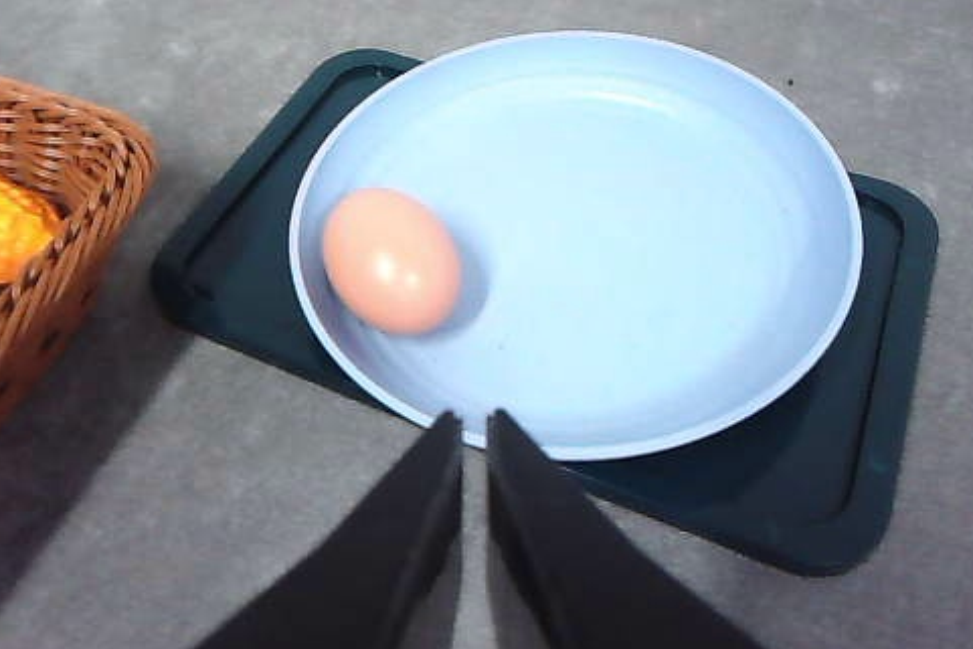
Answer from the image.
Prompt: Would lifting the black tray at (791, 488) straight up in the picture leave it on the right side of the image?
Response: yes

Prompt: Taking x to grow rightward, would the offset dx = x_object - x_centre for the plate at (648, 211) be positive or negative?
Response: positive

